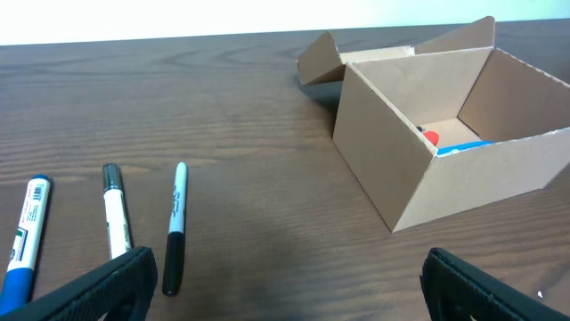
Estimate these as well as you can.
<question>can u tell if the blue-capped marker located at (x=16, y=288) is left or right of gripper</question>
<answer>Left</answer>
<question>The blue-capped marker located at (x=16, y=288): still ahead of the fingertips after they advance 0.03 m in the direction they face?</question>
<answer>Yes</answer>
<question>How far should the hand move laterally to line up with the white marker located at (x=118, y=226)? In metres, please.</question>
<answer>Left: 0.140 m</answer>
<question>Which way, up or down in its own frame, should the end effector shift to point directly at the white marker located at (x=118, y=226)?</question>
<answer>Down</answer>
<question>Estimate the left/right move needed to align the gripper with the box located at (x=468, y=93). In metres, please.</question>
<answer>Right: 0.229 m</answer>
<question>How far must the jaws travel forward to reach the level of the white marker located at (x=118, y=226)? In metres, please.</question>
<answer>0.120 m</answer>
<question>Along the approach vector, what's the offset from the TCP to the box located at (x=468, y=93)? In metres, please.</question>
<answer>0.293 m</answer>
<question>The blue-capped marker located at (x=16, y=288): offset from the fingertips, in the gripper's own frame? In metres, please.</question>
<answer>Left: 0.190 m, down: 0.098 m, forward: 0.071 m</answer>
